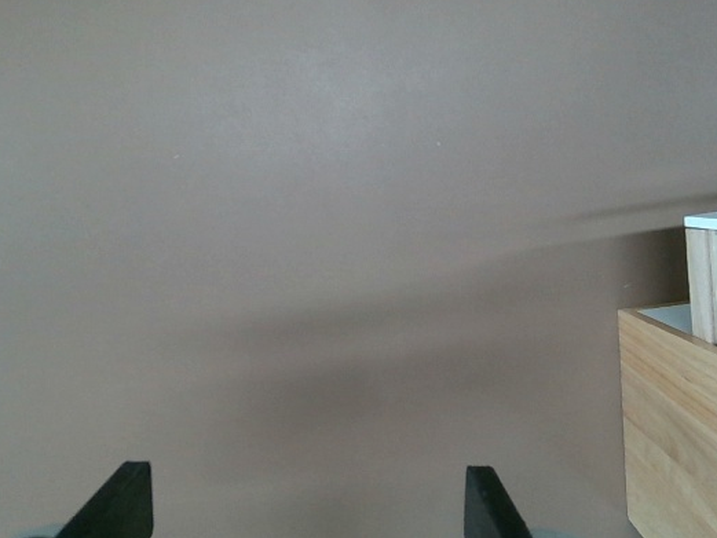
The distance between the lens and the spot at (705, 429) is 45.3 centimetres.
The estimated distance from the spot at (405, 357) to the spot at (77, 125) is 41.9 centimetres.
The spot at (37, 281) and the spot at (201, 297) sit about 17.8 centimetres from each other.
